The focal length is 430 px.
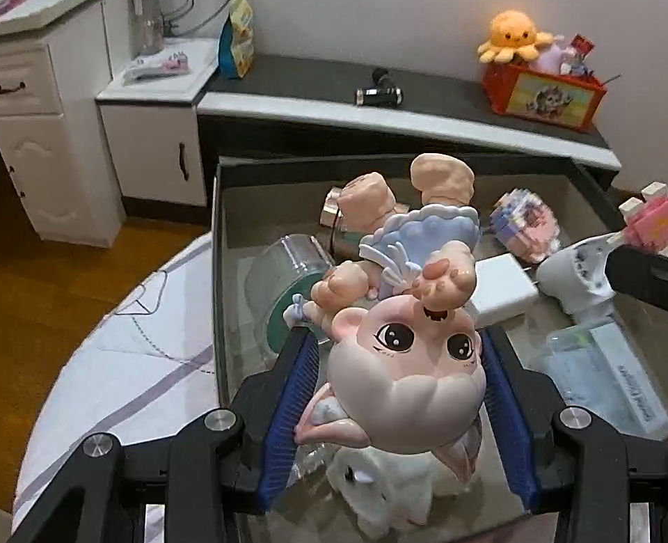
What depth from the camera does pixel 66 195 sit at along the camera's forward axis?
1.02 m

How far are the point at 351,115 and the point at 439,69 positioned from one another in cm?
43.4

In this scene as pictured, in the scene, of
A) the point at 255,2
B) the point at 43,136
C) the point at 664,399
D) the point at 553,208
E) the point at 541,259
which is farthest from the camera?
the point at 255,2

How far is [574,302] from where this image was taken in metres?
0.25

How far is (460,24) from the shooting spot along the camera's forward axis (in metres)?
1.08

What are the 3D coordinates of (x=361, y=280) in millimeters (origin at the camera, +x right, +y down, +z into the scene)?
(7, 2, 107)

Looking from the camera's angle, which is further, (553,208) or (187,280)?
(553,208)

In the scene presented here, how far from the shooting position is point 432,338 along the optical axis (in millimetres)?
94

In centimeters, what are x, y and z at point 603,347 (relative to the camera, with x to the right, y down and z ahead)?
(15.6, 4.9, 21.4)

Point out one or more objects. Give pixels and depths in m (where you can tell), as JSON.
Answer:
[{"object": "white plush", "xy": [390, 486], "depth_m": 0.151}, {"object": "pink-haired doll figurine", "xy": [403, 326], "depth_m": 0.095}, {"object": "dark open box", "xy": [223, 256]}]

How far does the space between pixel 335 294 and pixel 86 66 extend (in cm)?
111.6

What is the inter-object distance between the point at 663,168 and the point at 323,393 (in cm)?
191.9

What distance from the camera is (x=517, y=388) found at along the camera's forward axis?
8.1 centimetres

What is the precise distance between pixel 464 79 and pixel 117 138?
1068mm

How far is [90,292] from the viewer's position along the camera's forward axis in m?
1.08

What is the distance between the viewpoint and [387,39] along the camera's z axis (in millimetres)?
1149

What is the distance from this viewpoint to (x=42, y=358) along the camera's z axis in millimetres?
926
